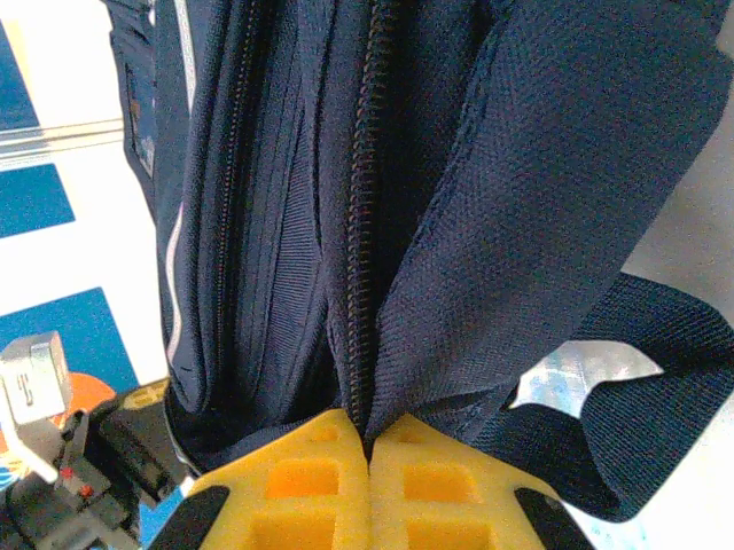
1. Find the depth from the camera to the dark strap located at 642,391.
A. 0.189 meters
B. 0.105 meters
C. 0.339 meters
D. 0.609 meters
B
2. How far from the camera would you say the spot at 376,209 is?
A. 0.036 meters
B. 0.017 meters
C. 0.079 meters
C
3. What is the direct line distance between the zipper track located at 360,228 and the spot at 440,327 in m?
0.022 meters
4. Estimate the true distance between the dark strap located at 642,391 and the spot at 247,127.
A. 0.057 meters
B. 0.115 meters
B
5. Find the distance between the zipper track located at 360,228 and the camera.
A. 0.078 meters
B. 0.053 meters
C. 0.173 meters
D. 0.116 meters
A
